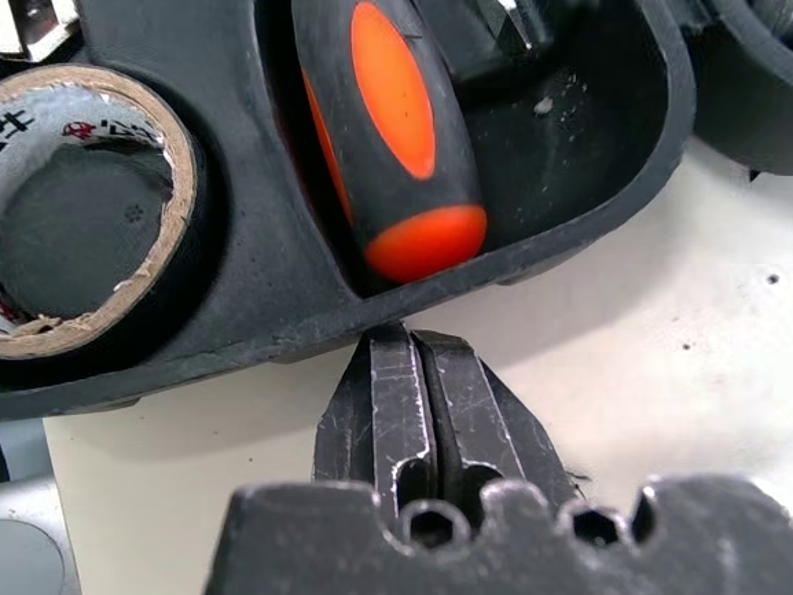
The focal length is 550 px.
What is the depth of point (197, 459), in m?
0.126
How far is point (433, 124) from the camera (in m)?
0.102
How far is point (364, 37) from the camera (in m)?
0.100
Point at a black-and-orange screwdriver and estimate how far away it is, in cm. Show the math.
Position in the image: (392, 129)
Opposite edges: (323, 149), (459, 110)
Apparent size = √((459 − 323)² + (149 − 110)²) = 141 px
Actual size ≈ 2.7 cm
Depth = focal length × actual size / apparent size = 550 × 2.7 / 141 = 10.5 cm
